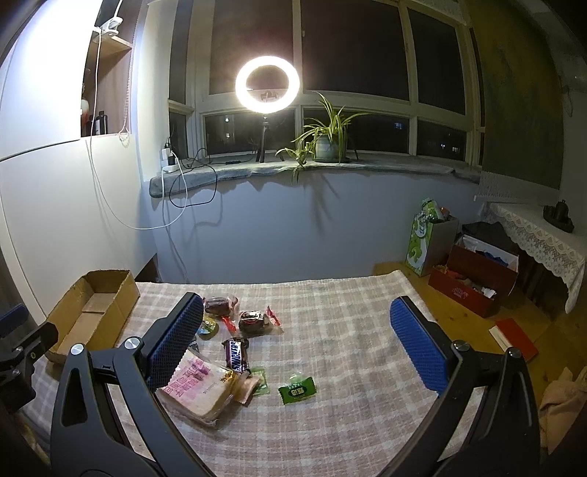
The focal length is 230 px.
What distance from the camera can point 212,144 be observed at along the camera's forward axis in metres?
1.444

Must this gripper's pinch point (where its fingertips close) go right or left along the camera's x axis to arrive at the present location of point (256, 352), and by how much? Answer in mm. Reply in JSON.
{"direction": "left", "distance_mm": 60}

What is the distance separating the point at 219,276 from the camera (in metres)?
0.930

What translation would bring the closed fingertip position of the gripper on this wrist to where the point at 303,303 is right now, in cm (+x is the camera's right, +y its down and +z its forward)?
(1.4, 9.9, 28.4)

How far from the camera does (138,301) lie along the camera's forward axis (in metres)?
0.389

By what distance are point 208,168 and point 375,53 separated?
150.5 centimetres

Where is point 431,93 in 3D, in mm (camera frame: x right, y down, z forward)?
(1106, -1127, 1327)

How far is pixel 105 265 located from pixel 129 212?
234 millimetres

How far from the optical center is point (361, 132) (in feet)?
4.837

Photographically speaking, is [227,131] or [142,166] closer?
[142,166]

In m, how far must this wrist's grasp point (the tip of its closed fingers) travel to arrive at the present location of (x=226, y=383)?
0.189

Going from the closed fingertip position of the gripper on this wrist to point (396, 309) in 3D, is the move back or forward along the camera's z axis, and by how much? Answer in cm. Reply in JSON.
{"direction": "back", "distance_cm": 2.7}

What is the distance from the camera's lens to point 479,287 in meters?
0.631

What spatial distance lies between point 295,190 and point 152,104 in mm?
762

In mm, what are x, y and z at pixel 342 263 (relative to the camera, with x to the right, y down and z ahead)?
(203, 134, 948)

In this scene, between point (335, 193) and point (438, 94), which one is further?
point (438, 94)

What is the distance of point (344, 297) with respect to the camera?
42.1 cm

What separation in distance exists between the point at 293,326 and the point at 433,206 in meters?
0.758

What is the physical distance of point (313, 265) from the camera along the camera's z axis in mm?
940

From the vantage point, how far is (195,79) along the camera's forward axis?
3.872 ft

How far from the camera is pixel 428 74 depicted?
1261mm

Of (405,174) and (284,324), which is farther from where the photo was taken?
(405,174)

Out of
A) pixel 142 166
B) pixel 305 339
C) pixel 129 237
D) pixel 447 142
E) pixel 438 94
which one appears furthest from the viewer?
pixel 447 142

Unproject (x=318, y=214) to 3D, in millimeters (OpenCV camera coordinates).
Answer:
(88, -68, 857)

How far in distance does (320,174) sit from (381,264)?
49.4 cm

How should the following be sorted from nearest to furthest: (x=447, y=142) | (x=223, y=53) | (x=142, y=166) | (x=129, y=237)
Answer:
(x=129, y=237), (x=142, y=166), (x=223, y=53), (x=447, y=142)

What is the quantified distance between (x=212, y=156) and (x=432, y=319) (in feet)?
5.158
